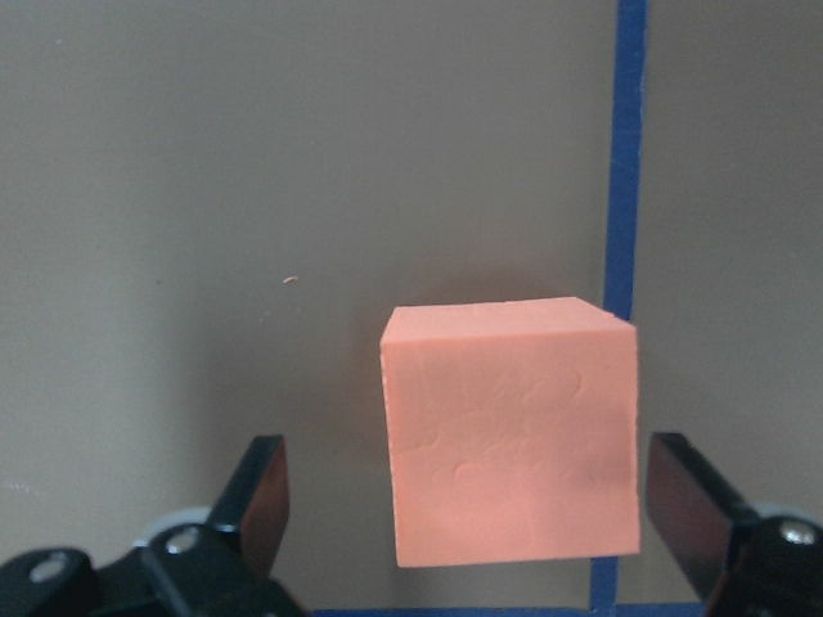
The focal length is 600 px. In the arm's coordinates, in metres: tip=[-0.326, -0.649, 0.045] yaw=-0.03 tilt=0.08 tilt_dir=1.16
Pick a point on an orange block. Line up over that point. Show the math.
Orange block: pixel (509, 395)
Where the gripper would land: (465, 452)
Gap right in the picture ≈ 0.010 m
Gap up in the picture ≈ 0.018 m
Picture right, in the arm's axes = (cos(yaw), sin(yaw)) = (cos(-0.03), sin(-0.03)) = (1.000, -0.030)
Picture up, in the arm's axes = (-sin(yaw), cos(yaw)) = (0.030, 1.000)
Move = gap right × picture right + gap up × picture up = 0.010 × (1.000, -0.030) + 0.018 × (0.030, 1.000) = (0.011, 0.018) m
New position = tip + move = (-0.326, -0.649) + (0.011, 0.018) = (-0.315, -0.631) m
Length of the move = √(0.011² + 0.018²) = 0.021 m
Lined up before moving (within 0.02 m)? 0.021 ≥ 0.02, so no
